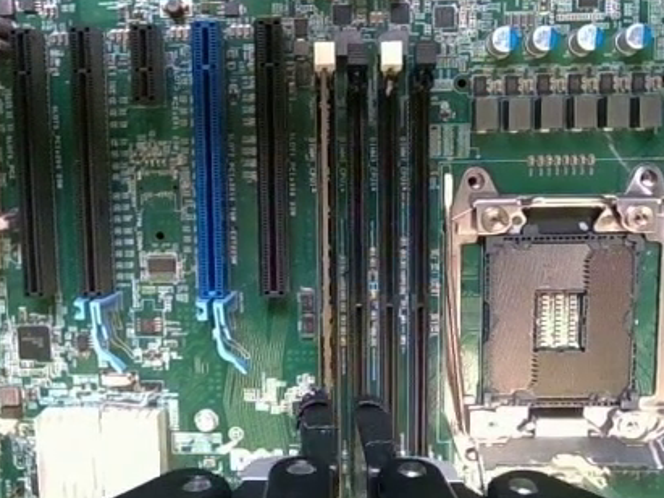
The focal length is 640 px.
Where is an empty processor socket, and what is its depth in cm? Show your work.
Location: (563, 312)
Edges: (554, 405), (564, 234)
Span in the image = sqrt((564 - 554)^2 + (405 - 234)^2) = 171 px
True span: about 5.8 cm
Distance from the camera = focal length * true span / span in the image = 640 * 5.8 / 171 = 21.7 cm
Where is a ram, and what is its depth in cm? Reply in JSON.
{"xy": [330, 249], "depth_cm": 21.5}
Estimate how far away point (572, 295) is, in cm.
21.3
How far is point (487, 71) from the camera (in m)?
0.209
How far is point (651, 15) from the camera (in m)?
0.204
